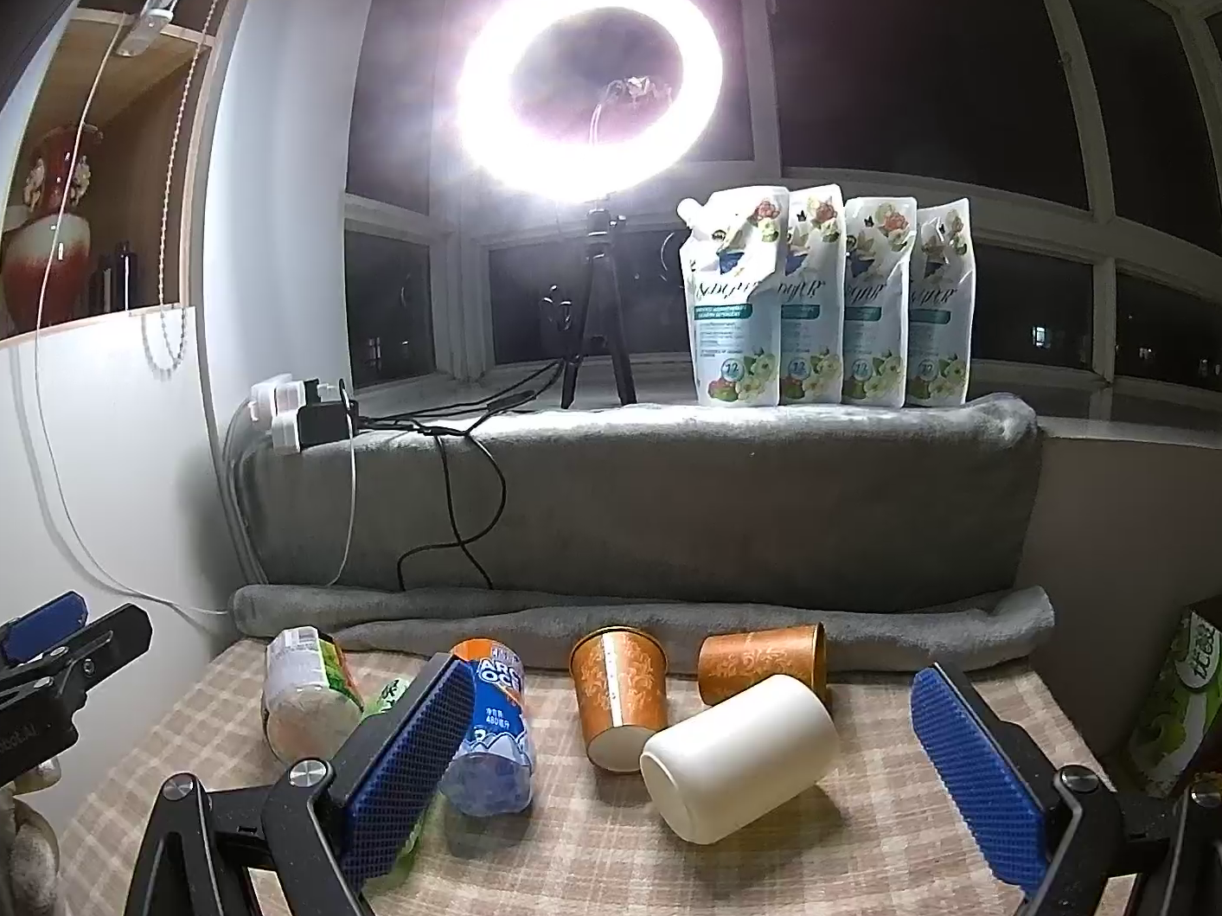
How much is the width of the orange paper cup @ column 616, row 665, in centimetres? 5.6 cm.
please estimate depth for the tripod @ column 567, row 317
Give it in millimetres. 457 mm.
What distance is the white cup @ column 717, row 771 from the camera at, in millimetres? 243 mm.
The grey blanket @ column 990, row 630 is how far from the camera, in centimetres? 36.8 cm.
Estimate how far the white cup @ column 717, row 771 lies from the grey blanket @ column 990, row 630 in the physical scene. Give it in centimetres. 26.1 cm.
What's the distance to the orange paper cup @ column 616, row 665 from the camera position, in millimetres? 333 mm.
